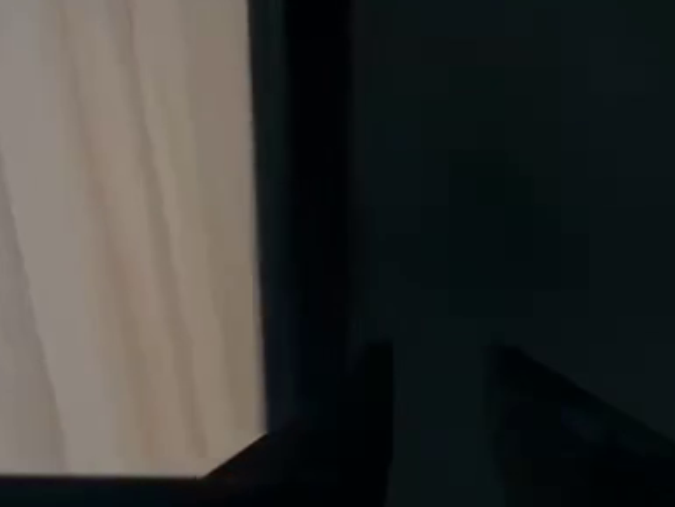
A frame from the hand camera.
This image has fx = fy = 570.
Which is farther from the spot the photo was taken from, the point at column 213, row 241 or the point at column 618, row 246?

The point at column 213, row 241, it's more distant.

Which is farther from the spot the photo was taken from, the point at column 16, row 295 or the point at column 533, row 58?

The point at column 16, row 295, it's more distant.

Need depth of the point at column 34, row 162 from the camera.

175 millimetres, roughly.

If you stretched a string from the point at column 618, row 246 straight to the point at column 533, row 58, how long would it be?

My estimate is 51 millimetres.

